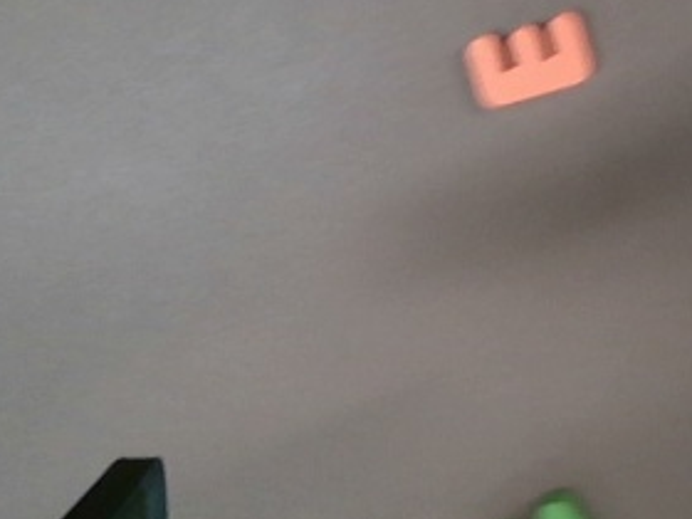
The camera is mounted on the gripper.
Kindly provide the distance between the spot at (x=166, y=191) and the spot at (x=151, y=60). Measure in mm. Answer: 39 mm
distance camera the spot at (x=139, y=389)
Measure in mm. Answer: 317 mm
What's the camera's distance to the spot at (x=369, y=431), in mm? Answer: 307 mm
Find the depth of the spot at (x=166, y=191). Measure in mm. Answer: 297 mm
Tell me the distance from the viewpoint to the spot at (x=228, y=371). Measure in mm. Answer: 310 mm
